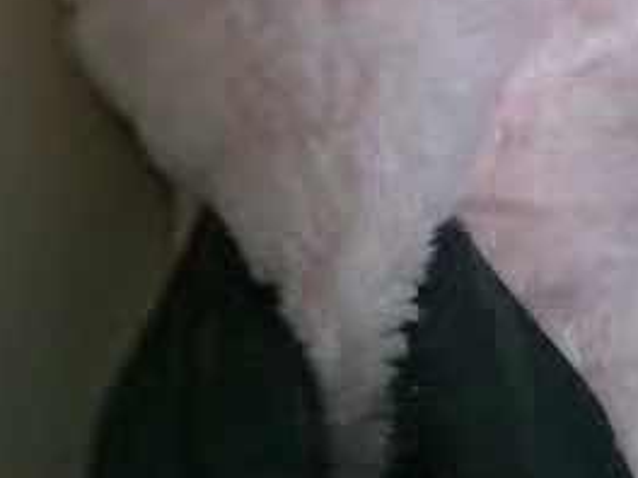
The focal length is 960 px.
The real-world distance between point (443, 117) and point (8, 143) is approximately 3.7 centimetres.
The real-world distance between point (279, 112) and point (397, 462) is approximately 2.6 centimetres.
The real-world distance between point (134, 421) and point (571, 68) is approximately 6.0 centimetres.
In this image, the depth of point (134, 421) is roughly 6.4 centimetres.
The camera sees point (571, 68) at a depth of 10.0 centimetres.
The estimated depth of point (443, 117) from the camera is 7.2 centimetres.
